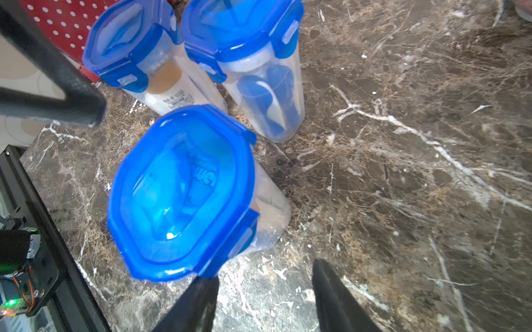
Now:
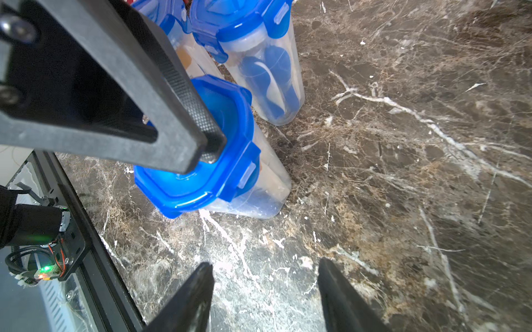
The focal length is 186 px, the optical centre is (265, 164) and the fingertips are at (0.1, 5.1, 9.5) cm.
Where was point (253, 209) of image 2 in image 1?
[250, 248]
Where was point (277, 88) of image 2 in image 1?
[279, 107]
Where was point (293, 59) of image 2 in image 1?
[295, 76]
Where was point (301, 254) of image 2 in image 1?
[304, 287]
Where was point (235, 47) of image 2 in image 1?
[235, 68]
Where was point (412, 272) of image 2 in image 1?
[424, 308]
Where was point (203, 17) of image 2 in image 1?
[198, 31]
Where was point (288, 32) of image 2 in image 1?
[295, 51]
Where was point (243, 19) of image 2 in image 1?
[247, 38]
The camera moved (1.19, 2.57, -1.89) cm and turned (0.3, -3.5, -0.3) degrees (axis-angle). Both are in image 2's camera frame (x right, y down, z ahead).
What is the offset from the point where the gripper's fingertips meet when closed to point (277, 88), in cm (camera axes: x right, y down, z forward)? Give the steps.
Match in image 1: (279, 107)
Lens distortion: small, but non-square pixels can throw off triangulation
Depth by eye ≈ 20.2 cm
Right of the camera ≈ 1.4 cm
Down from the camera ≈ -7.8 cm
Offset = (right, down, depth) − fingertips = (1.4, -7.8, 20.2) − (0.1, 5.1, 9.5) = (1.3, -12.9, 10.7) cm
Between the fingers? no
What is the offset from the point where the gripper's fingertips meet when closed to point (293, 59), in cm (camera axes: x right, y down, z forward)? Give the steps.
Match in image 1: (295, 76)
Lens distortion: small, but non-square pixels can throw off triangulation
Depth by eye ≈ 19.1 cm
Right of the camera ≈ 2.9 cm
Down from the camera ≈ -10.1 cm
Offset = (right, down, depth) − fingertips = (2.9, -10.1, 19.1) − (0.1, 5.1, 9.5) = (2.8, -15.2, 9.6) cm
Between the fingers? no
